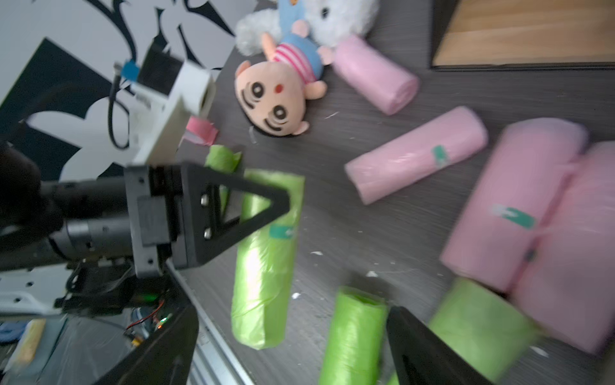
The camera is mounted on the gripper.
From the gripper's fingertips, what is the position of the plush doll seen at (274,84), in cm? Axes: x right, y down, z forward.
-3.4, -20.5, 23.1
